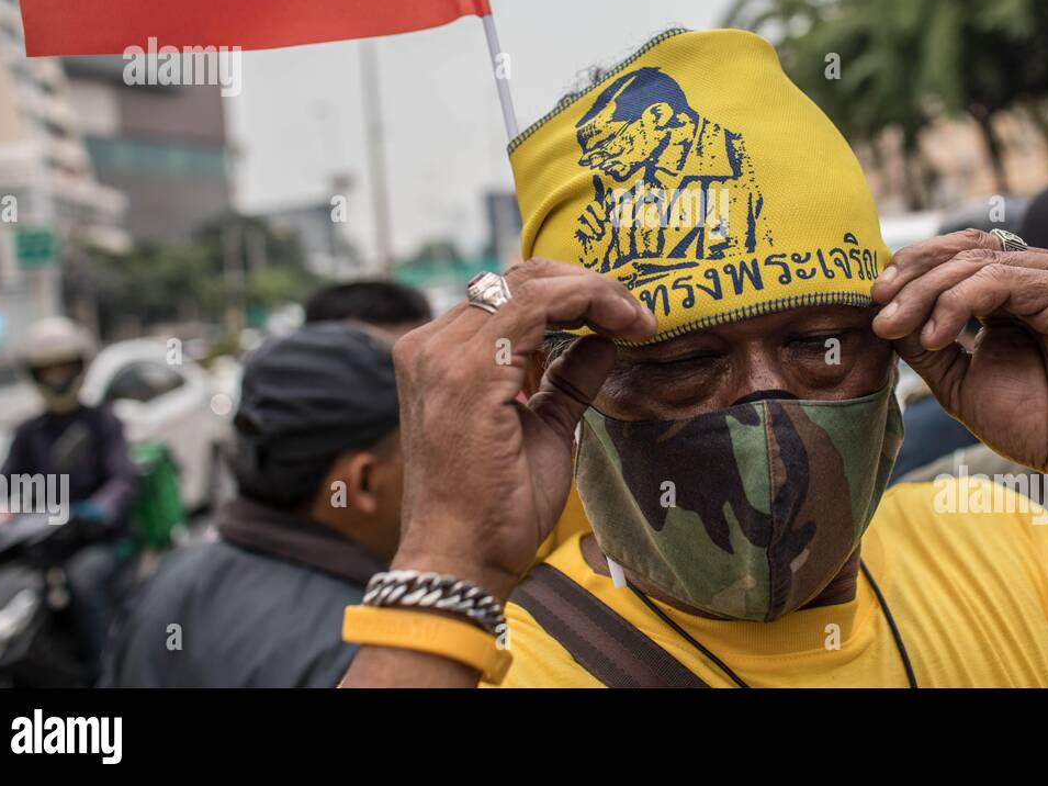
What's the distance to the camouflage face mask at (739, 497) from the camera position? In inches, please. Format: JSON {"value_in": 28.7}
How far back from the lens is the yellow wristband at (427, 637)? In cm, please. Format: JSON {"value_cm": 63.0}
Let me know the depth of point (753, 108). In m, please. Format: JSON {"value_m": 0.768}
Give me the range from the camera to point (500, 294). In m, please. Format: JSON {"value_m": 0.673}
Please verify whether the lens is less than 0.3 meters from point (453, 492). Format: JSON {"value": false}
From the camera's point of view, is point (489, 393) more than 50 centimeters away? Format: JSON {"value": true}
